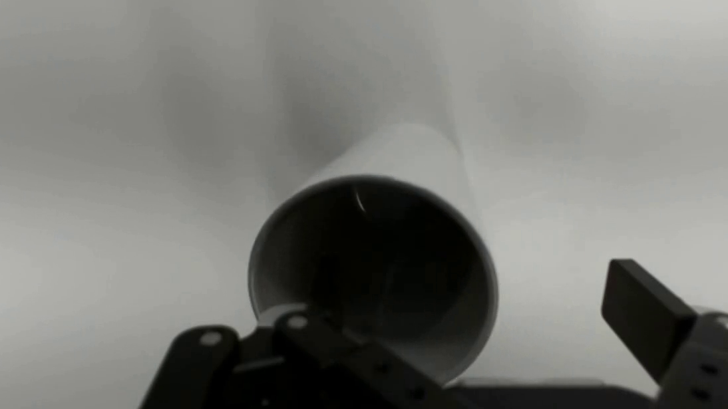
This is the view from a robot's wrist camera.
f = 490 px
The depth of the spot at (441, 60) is 26 centimetres.
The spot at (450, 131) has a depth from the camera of 27 centimetres.
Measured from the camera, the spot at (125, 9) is 27 centimetres away.
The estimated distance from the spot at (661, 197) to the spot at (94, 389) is 42 centimetres.
